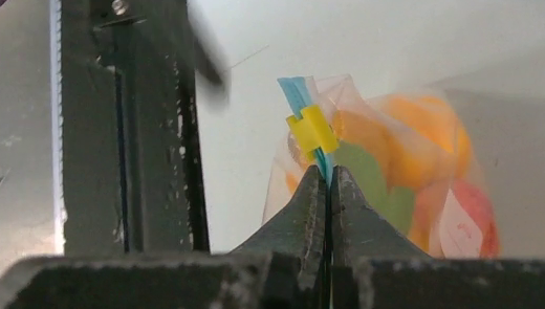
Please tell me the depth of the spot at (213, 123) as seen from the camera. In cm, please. Looking through the camera, the spot at (213, 123) is about 40.9 centimeters away.
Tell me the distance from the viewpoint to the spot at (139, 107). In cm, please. The z-distance from the camera to the spot at (139, 107) is 42.8 centimeters.
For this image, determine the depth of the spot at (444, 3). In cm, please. Looking through the camera, the spot at (444, 3) is about 36.1 centimeters away.
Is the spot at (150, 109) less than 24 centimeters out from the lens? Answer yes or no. no
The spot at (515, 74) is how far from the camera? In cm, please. Along the camera's viewing axis, the spot at (515, 74) is 33.7 centimeters out.
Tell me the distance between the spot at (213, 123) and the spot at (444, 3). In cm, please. The distance of the spot at (213, 123) from the spot at (444, 3) is about 22.7 centimeters.
